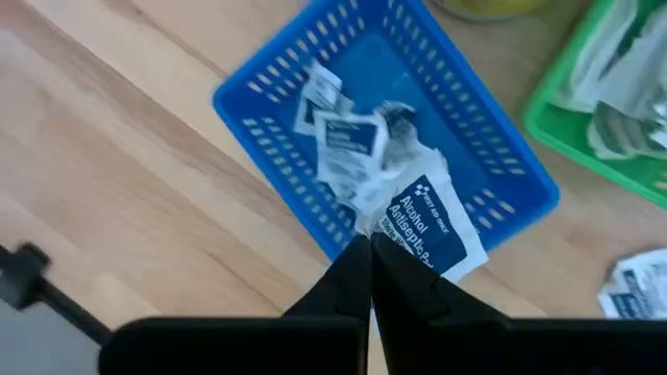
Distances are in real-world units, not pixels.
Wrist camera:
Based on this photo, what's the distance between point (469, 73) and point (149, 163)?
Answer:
215 mm
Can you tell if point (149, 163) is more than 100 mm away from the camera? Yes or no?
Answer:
yes
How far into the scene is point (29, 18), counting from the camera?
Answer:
234 mm
